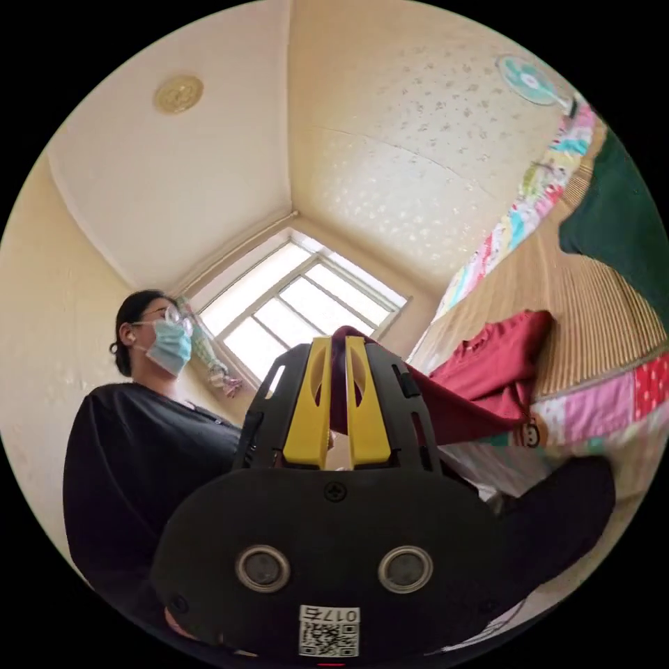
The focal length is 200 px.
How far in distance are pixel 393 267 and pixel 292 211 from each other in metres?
1.657

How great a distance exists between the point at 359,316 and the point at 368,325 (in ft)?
0.458

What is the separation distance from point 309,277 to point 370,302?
0.811 meters

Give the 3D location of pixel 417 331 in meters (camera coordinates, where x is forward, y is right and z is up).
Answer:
(1.890, 0.831, 0.102)

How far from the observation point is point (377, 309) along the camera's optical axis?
2.219 metres

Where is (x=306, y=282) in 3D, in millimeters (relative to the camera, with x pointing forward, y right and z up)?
(2337, -371, 726)

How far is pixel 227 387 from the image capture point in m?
1.540

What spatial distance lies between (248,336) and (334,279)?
1237 millimetres

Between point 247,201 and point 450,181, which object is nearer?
point 450,181

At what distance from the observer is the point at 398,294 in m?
2.048

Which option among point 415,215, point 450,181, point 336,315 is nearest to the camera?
point 450,181

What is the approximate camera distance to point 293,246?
2.565 metres

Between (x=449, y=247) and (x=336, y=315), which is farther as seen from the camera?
(x=336, y=315)

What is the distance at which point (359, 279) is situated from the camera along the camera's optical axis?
230.1 cm

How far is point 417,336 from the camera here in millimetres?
1873

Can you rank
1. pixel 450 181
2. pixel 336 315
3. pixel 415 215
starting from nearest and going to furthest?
pixel 450 181, pixel 415 215, pixel 336 315

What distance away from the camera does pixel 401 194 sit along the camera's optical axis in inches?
54.10

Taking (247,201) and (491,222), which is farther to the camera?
(247,201)

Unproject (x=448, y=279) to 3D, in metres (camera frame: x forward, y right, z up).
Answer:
(1.754, 1.149, 0.630)

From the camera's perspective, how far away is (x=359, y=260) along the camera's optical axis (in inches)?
86.39

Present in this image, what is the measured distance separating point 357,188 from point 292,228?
1.113 m

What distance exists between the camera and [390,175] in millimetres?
1279

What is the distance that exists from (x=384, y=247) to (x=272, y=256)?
152.0cm
